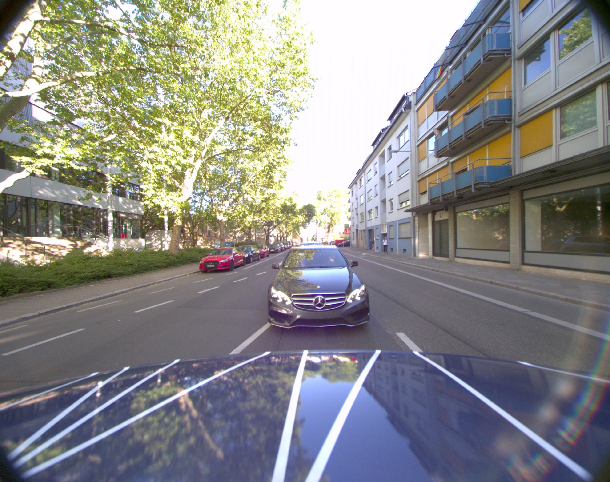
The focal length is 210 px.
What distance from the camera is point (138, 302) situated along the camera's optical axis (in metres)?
6.78

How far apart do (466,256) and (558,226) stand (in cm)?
632

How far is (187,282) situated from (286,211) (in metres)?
29.9

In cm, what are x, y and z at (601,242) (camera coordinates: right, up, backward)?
(1753, 6, -1270)

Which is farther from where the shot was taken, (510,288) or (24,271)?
(24,271)

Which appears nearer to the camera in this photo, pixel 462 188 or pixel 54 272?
pixel 54 272

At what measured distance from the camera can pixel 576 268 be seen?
7.05 metres

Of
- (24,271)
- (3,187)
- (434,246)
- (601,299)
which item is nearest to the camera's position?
(601,299)

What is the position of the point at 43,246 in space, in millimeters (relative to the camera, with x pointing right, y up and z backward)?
(-16284, -199, -13283)

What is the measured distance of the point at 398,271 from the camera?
11.6 m

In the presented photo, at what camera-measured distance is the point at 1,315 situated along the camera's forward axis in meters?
5.42

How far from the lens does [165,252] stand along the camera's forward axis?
14850 millimetres

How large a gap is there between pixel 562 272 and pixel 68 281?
17790mm

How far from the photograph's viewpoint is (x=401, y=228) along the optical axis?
66.6ft

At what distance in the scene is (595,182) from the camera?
6.52 meters

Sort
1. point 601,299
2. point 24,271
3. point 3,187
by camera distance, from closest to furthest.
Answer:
1. point 601,299
2. point 3,187
3. point 24,271

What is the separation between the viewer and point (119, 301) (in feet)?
22.9

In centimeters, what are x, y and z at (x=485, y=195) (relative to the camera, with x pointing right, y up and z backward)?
(862, 229, -1033)

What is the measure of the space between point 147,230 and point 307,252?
38122 mm

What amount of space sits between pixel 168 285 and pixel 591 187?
15.7m

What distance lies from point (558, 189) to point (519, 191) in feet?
4.24

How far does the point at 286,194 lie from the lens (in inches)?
1251
